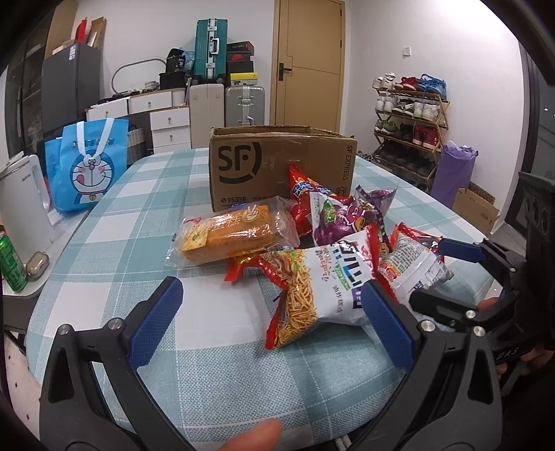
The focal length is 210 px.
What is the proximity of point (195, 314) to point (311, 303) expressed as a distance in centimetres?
11.3

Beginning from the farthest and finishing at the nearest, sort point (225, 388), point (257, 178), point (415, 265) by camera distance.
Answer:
point (257, 178) → point (415, 265) → point (225, 388)

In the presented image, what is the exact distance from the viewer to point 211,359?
0.146 meters

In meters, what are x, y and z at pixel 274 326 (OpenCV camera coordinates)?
(0.003, 0.090, 0.160)

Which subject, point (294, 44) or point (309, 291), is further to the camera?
point (294, 44)

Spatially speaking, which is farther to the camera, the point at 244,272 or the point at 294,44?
the point at 294,44

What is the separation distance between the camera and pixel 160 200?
0.385 m

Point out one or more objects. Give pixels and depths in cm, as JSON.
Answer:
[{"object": "box", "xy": [280, 167], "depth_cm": 31.4}, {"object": "counter", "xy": [120, 249], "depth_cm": 25.3}]

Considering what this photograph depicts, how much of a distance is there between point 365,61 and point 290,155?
314.8 cm

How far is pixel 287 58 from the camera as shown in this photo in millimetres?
2358

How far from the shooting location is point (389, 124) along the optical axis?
187.7 centimetres

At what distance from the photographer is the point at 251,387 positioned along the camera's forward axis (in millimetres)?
128

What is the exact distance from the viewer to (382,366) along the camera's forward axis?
0.448ft

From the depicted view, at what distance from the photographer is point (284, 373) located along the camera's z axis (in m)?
0.141

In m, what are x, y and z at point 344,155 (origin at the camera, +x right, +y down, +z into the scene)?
(0.120, -0.102, 0.329)

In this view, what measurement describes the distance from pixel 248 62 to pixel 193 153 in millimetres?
1870

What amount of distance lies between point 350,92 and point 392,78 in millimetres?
1289

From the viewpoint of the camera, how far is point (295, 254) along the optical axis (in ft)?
0.588
